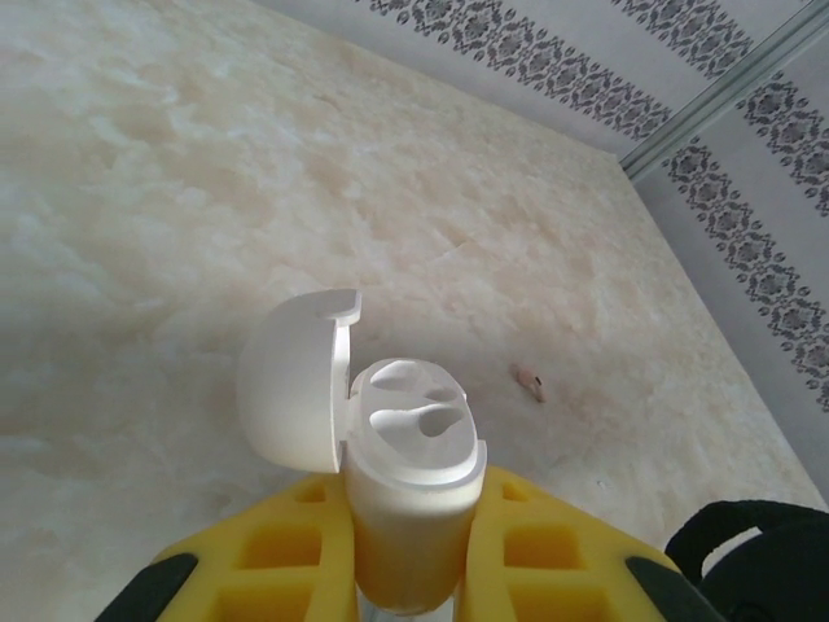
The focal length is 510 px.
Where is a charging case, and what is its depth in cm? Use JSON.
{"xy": [409, 455], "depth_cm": 7.2}
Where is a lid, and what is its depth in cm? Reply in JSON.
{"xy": [292, 382], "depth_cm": 6.8}
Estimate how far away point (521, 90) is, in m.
0.69
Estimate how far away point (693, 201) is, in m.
0.84
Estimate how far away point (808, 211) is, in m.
0.72
